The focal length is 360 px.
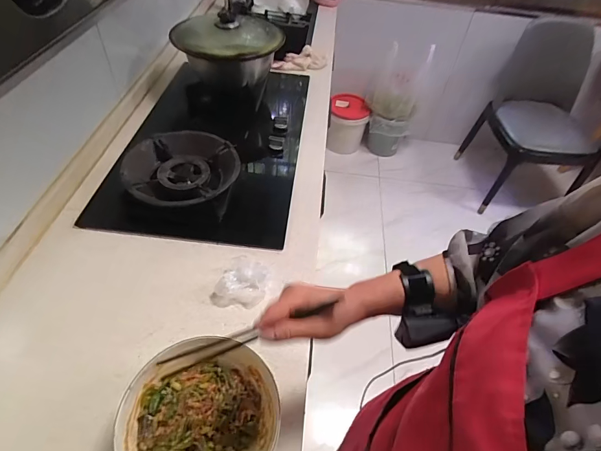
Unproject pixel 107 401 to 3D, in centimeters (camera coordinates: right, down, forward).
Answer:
(-29.4, 26.9, 55.3)

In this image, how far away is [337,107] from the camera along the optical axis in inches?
72.49

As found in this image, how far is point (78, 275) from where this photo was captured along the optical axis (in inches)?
28.48

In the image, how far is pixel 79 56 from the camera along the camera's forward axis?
77.9 cm

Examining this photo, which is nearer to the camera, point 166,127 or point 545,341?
point 545,341

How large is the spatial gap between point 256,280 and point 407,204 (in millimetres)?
1246

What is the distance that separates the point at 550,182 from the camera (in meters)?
1.555

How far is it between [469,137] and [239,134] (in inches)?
45.95

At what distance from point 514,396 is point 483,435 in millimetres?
31

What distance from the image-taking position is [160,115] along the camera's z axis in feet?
3.505

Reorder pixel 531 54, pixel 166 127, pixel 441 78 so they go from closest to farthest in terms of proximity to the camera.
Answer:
pixel 166 127 < pixel 531 54 < pixel 441 78

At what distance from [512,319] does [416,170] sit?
1.686 metres

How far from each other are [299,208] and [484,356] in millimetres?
1386

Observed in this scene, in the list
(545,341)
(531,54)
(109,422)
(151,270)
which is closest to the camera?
(545,341)

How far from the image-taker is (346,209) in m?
1.706

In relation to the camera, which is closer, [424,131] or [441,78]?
[441,78]

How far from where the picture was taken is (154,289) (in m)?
0.706

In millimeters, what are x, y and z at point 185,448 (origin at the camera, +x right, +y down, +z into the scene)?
(-154, 299, 484)

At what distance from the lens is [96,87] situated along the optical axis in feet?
2.767

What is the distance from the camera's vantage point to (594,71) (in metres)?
1.307

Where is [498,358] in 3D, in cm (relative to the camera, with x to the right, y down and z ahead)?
(13.6, 9.1, 24.6)

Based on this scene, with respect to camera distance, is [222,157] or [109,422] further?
[222,157]

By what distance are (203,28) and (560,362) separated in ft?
3.427
